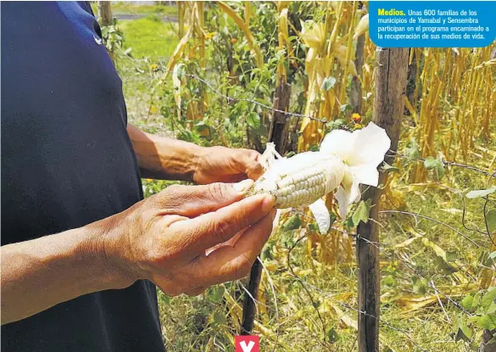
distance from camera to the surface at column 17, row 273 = 25 inches
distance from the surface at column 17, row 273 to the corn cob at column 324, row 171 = 12 inches
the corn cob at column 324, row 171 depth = 28 inches
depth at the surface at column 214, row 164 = 35 inches
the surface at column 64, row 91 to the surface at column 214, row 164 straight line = 9 inches
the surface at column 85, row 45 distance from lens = 30 inches
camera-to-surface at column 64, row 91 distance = 28 inches
